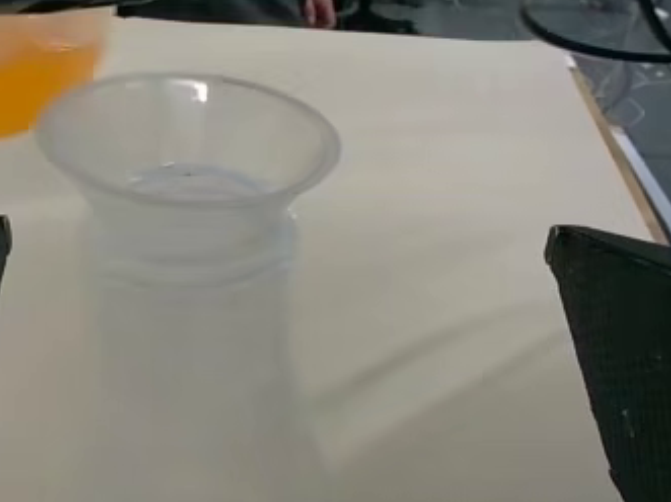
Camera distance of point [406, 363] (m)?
0.329 meters
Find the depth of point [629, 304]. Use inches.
3.5 inches
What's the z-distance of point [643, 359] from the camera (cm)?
8.7 centimeters
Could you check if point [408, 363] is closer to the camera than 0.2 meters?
No
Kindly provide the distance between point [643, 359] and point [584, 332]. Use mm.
14 millimeters
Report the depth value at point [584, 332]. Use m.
0.100 meters
